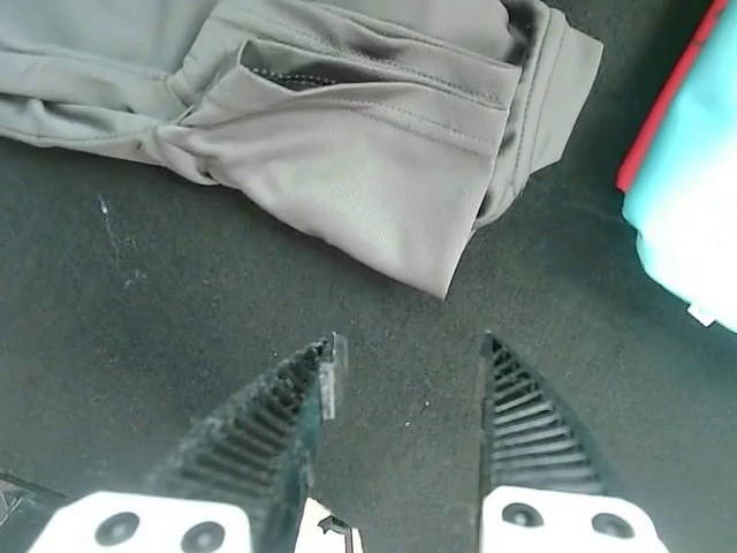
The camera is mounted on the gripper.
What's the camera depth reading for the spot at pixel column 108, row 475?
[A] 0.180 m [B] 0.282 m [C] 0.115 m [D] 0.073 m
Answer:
B
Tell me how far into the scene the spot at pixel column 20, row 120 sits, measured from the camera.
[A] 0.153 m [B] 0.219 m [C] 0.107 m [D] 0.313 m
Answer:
B
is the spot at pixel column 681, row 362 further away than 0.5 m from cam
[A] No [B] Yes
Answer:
A
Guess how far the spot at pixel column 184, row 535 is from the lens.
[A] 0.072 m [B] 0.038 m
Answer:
A
